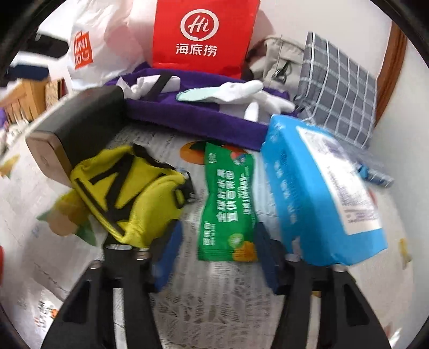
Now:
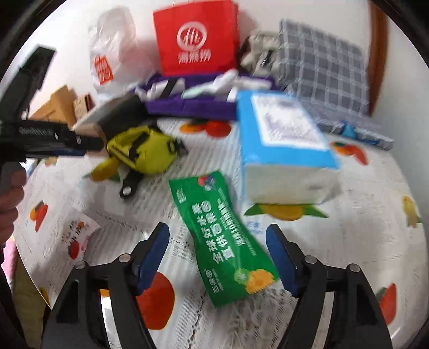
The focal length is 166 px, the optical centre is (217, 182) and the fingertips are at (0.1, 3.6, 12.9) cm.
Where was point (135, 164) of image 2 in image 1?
[120, 234]
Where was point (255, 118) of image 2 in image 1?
[319, 170]
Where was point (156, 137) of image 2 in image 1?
[158, 187]
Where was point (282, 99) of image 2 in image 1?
[325, 139]
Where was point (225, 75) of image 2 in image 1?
[245, 84]
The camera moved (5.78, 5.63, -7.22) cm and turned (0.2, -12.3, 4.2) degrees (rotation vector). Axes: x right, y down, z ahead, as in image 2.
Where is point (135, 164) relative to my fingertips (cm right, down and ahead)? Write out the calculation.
Same point in image 1: (120, 234)
Lens distortion: too large to triangulate
Estimated depth: about 17.5 cm
Right of the camera: about -9.6 cm
Down from the camera: about -2.1 cm
From the fingertips = (right, down, depth) - fingertips = (-9.6, -2.1, 17.5) - (0.1, 3.6, 12.9) = (-9.7, -5.7, 4.6) cm
Between the fingers? no
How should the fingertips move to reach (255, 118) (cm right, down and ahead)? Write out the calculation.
Same point in image 1: (319, 170)
Lens distortion: too large to triangulate
Estimated depth: about 15.6 cm
Right of the camera: about 3.8 cm
Down from the camera: about -6.4 cm
From the fingertips = (right, down, depth) - fingertips = (3.8, -6.4, 15.6) - (0.1, 3.6, 12.9) = (3.7, -10.0, 2.7) cm
Between the fingers? no
